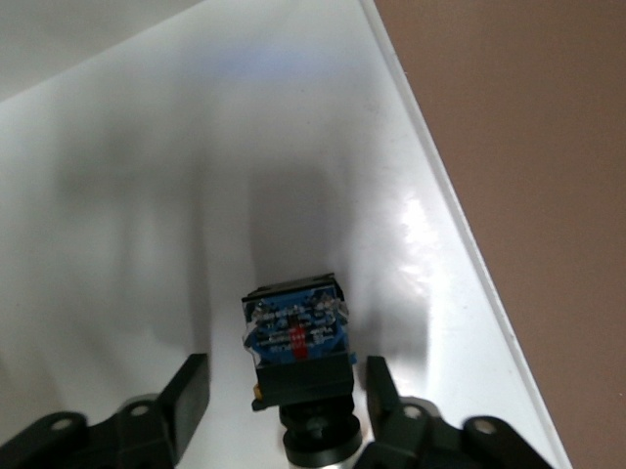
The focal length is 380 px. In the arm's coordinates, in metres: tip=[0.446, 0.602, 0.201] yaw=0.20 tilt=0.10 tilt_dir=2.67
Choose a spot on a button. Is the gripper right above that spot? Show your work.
Button: at (295, 341)
Going straight down, the gripper lands at: (290, 373)
Offset right in the image: about 0.007 m
Offset up in the image: about 0.025 m
Image right, in the arm's axes = (cos(yaw), sin(yaw)) = (cos(0.20), sin(0.20)) = (0.980, 0.199)
Image up, in the arm's axes = (-sin(yaw), cos(yaw)) = (-0.199, 0.980)
Move = offset right * image right + offset up * image up = 0.007 * (0.980, 0.199) + 0.025 * (-0.199, 0.980) = (0.002, 0.026) m
Target = tip + move = (0.446, 0.602) + (0.002, 0.026) = (0.448, 0.628) m
Length of the move = sqrt(0.002^2 + 0.026^2) = 0.026 m
Lined up (within 0.02 m)? 0.026 >= 0.02, so no
